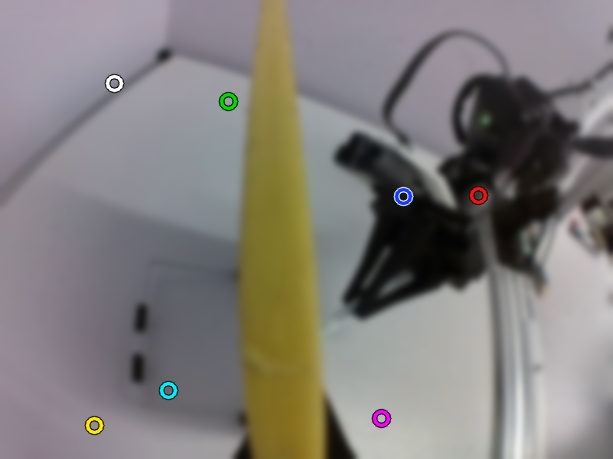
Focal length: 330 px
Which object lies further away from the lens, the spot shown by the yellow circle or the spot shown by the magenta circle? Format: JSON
{"result": "spot shown by the magenta circle"}
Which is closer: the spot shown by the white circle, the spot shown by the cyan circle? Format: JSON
{"result": "spot shown by the cyan circle"}
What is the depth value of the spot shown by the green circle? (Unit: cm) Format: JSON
{"result_cm": 55.5}
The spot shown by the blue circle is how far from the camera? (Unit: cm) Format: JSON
{"result_cm": 20.9}
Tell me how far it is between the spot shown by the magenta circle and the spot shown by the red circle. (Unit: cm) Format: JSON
{"result_cm": 24.7}
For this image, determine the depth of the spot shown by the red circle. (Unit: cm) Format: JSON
{"result_cm": 24.0}
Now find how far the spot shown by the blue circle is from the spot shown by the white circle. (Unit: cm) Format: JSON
{"result_cm": 59.0}
